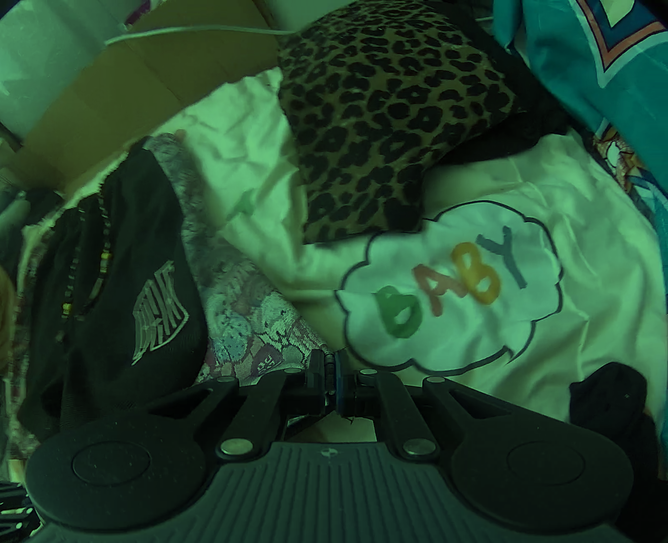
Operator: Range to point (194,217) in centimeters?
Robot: 28.9
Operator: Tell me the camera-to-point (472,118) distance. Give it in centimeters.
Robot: 19.9
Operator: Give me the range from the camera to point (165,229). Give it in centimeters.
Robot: 29.8
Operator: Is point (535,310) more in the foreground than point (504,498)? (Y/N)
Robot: N
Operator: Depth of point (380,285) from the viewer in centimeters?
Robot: 22.3
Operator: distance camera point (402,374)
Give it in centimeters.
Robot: 19.4
